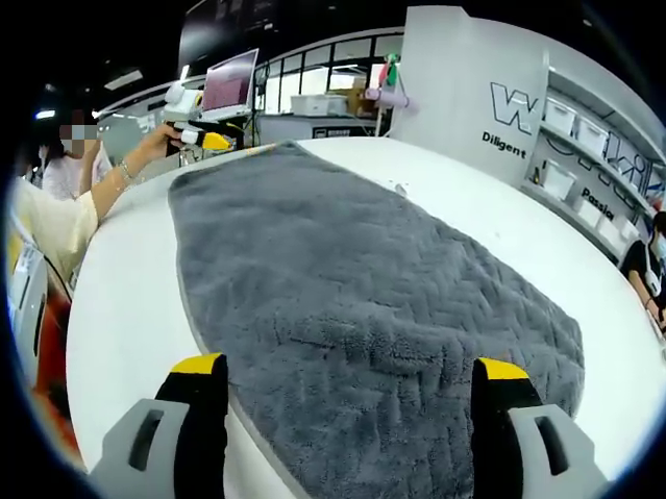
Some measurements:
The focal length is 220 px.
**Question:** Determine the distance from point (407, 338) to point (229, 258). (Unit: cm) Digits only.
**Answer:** 17.2

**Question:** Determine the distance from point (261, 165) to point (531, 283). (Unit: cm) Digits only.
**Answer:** 52.7

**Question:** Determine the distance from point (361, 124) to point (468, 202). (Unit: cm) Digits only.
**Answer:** 233.5

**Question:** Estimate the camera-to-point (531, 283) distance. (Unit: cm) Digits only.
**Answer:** 18.8

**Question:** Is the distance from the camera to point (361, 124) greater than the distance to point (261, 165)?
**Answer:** Yes.

